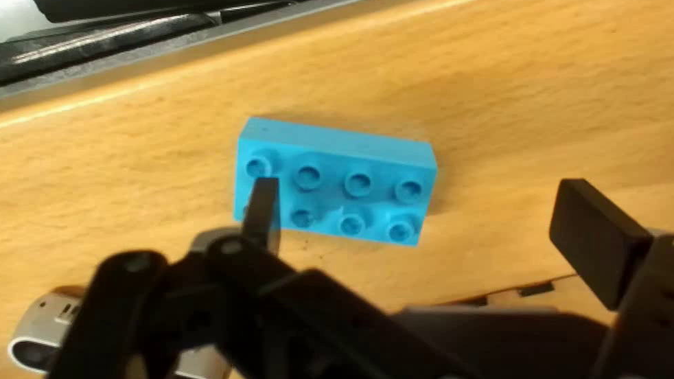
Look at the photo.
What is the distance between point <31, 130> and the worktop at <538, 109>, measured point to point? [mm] 198 millimetres.
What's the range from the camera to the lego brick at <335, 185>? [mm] 180 millimetres.
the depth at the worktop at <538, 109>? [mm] 189 millimetres.
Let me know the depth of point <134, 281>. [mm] 101 millimetres.
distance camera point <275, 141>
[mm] 176 millimetres.
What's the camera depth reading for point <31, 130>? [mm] 199 millimetres.
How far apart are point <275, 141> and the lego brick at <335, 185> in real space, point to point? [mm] 26 millimetres.
